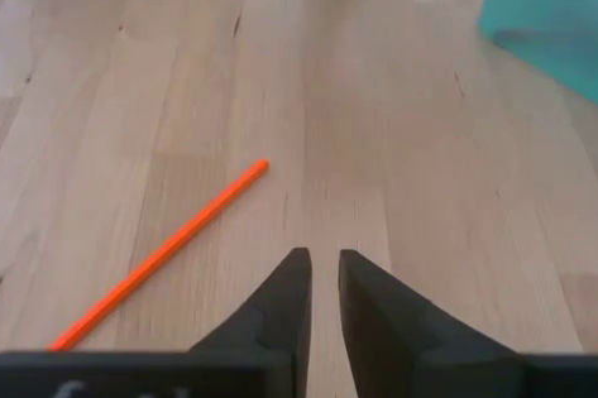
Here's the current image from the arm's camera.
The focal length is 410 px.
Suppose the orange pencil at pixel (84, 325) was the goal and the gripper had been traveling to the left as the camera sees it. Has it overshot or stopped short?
Stopped short.

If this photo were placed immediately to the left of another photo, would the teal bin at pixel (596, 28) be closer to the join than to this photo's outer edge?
Yes.

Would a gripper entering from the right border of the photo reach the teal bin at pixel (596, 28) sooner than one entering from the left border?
Yes.

